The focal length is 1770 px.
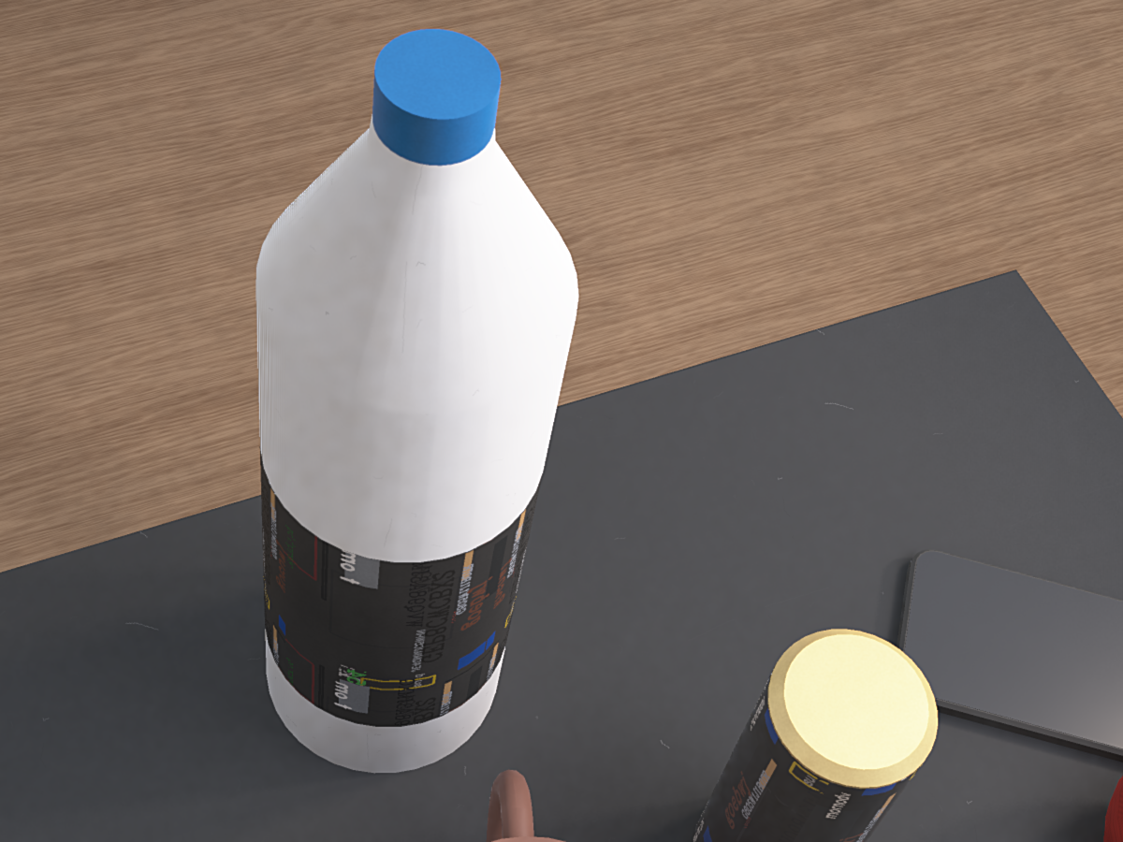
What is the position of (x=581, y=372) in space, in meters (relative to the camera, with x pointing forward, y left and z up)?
(1.892, -0.022, 0.052)

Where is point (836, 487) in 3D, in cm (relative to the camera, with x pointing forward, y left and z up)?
(74.5, -11.6, -2.8)

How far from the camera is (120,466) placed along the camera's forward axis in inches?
69.12

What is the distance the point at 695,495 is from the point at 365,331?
1.014 ft

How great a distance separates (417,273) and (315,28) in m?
1.772

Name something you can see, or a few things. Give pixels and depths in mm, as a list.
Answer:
- bottle (405, 414): 459 mm

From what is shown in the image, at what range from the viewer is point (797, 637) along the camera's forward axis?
0.702 m

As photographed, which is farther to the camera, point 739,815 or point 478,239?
point 739,815

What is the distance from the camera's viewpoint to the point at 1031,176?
214.6 cm

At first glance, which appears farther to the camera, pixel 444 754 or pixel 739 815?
pixel 444 754

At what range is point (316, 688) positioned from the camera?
604 mm

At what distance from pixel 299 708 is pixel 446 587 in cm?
11.7

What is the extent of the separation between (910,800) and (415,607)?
232 mm

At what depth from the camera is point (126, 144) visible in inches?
78.54

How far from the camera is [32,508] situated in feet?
5.631

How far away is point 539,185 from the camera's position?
6.684ft

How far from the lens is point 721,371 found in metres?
0.773

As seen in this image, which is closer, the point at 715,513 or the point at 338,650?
the point at 338,650
